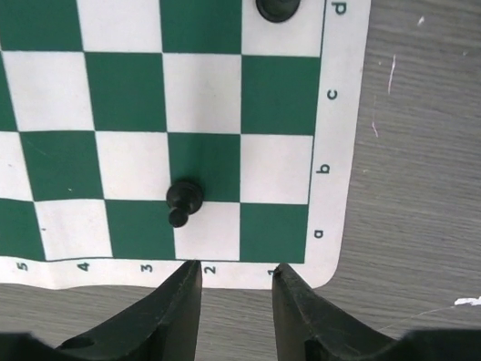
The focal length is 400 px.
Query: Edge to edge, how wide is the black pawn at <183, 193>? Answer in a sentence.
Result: Width-wise, the black pawn at <183, 193> comes in at 18 millimetres.
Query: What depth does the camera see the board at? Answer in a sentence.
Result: The estimated depth of the board from the camera is 193 millimetres.
